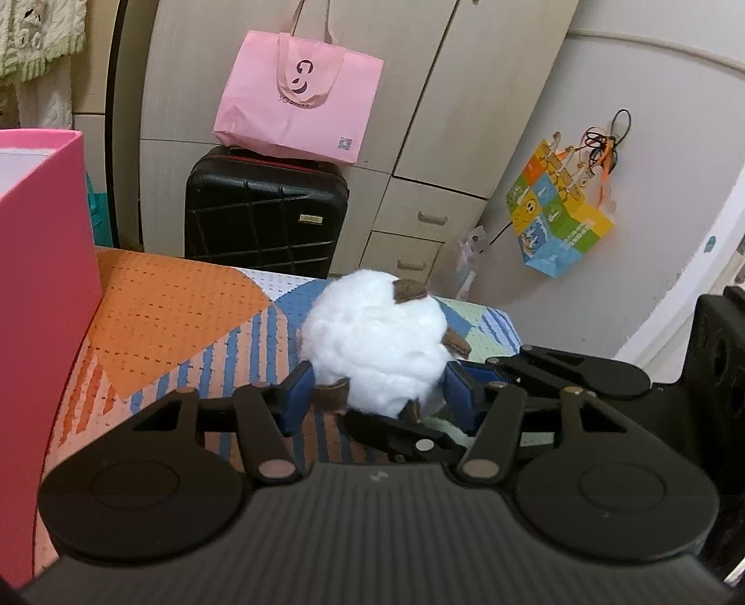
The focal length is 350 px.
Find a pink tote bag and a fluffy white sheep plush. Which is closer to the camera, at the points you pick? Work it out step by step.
Pink tote bag: at (296, 97), depth: about 63.1 cm
Fluffy white sheep plush: at (376, 330), depth: about 15.0 cm
Comparison: 15.0 < 63.1
Answer: fluffy white sheep plush
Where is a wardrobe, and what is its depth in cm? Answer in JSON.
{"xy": [466, 68], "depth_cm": 75.6}
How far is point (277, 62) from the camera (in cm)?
59.9
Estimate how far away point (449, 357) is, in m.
0.156
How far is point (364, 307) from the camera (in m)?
0.159
